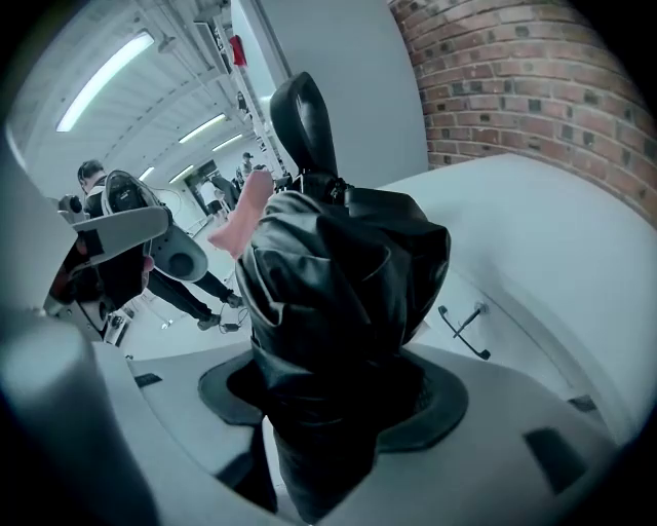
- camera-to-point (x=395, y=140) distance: 47 cm
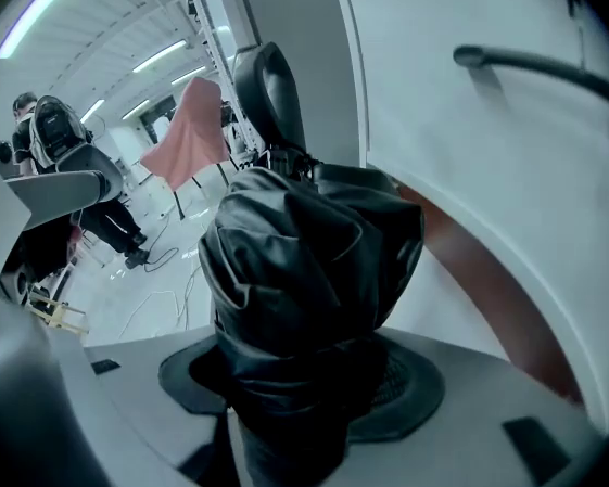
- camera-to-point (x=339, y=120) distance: 42 cm
